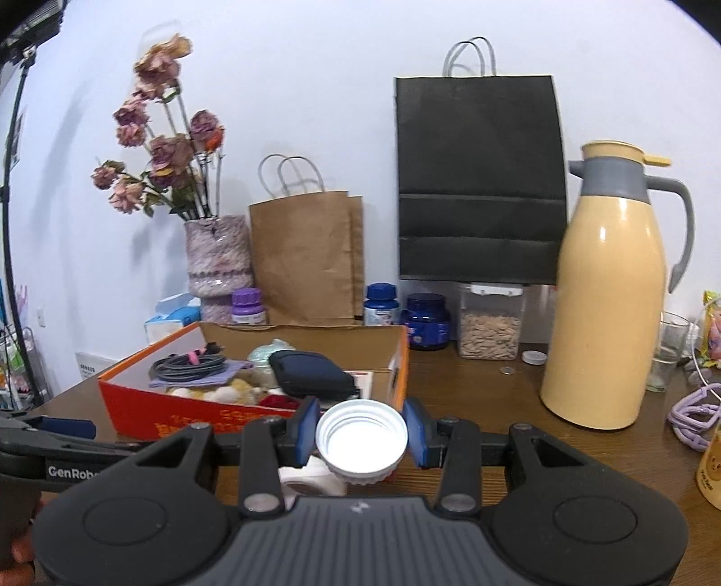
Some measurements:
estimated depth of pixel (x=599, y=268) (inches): 10.5
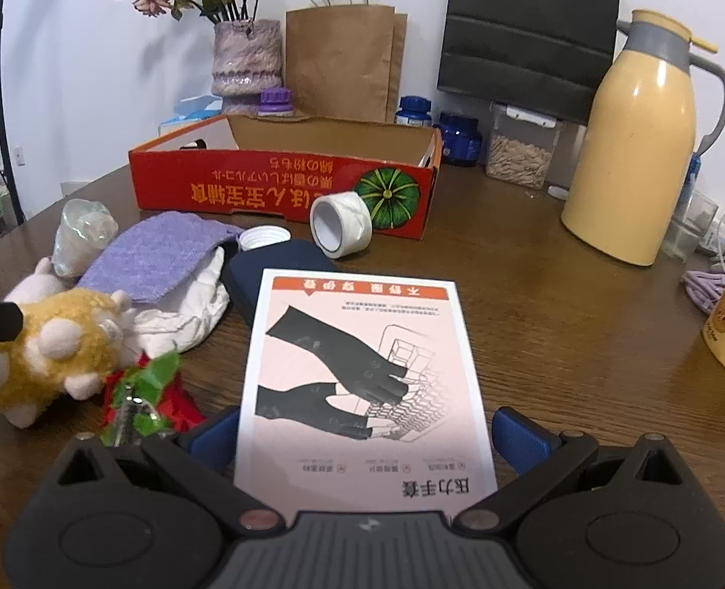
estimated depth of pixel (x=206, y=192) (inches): 13.7
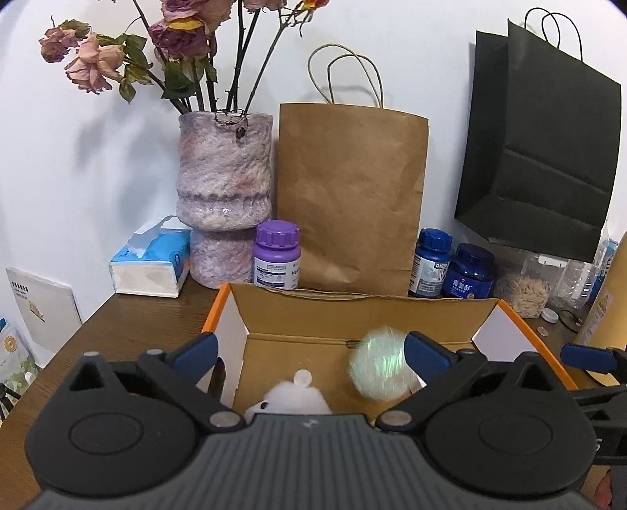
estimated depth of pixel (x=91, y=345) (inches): 10.2
